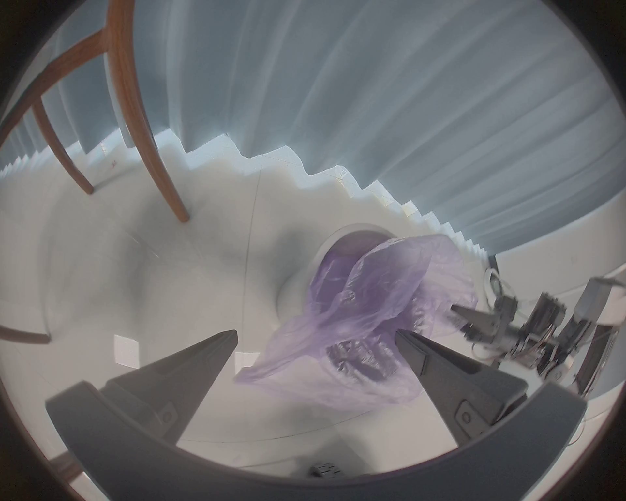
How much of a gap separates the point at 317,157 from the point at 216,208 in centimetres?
31.1

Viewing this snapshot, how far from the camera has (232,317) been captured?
0.34 metres

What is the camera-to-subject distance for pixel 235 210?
407 millimetres

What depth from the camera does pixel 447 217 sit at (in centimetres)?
70.9

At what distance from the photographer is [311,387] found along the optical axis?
1.126 feet

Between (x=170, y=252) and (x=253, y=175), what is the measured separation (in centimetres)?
30.3

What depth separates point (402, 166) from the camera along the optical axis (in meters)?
0.53

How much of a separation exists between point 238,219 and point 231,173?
14.9cm

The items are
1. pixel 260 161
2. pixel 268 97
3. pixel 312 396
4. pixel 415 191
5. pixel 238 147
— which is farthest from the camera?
pixel 415 191

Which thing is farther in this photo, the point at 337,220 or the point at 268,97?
the point at 337,220

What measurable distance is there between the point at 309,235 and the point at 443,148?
51.8 cm

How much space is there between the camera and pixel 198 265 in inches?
13.29

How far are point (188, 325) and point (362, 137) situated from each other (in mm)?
660

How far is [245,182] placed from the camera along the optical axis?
0.44 meters

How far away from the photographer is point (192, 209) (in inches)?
14.22

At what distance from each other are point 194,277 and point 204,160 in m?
0.33

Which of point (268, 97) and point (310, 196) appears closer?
point (268, 97)

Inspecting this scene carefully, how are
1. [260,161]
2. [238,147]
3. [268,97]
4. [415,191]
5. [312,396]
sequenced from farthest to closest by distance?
[415,191] → [260,161] → [238,147] → [312,396] → [268,97]

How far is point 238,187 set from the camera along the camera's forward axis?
1.398ft

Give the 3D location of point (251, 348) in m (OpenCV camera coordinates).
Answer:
(-0.136, 0.216, 0.332)

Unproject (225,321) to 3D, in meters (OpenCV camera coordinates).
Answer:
(-0.190, 0.154, 0.330)

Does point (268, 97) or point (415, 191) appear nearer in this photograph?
point (268, 97)

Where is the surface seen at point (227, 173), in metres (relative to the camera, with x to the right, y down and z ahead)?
(-0.240, -0.220, 0.425)
